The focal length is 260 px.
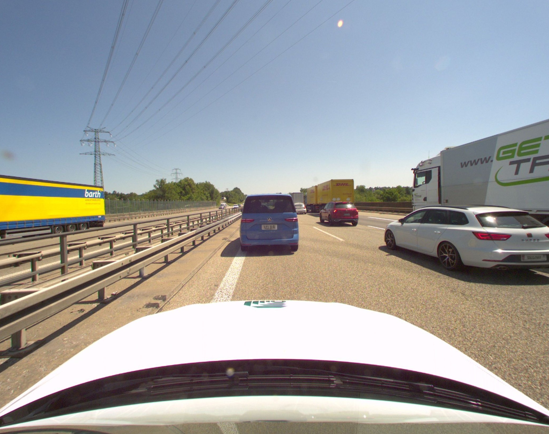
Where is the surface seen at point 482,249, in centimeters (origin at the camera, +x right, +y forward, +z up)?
(400, 524, -62)

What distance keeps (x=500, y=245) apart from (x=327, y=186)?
25618mm

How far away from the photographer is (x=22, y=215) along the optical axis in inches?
610

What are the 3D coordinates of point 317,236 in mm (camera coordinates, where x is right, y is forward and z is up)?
(1929, 11969, -853)

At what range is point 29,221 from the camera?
15930 millimetres

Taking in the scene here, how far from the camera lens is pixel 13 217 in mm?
14855

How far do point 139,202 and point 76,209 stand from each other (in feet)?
99.6

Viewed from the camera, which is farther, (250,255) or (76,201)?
(76,201)

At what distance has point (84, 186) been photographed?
21.2 metres

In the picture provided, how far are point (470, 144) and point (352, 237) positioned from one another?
5421 millimetres

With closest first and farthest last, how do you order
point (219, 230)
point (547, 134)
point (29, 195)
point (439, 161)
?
1. point (547, 134)
2. point (439, 161)
3. point (219, 230)
4. point (29, 195)

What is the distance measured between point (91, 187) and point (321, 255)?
2350 centimetres

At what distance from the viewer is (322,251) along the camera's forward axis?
27.3ft

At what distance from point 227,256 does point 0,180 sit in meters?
16.3

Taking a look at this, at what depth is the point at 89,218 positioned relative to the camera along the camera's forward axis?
2167cm

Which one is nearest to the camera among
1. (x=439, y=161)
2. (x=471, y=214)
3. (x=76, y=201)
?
(x=471, y=214)

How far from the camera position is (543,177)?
7.26 meters

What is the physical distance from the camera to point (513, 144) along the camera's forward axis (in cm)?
805

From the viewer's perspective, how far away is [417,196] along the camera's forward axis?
42.4 ft

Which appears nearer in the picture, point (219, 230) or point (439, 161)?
point (439, 161)

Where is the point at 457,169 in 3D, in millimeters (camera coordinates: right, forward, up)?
(6999, 10215, 1816)

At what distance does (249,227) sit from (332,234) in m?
6.00
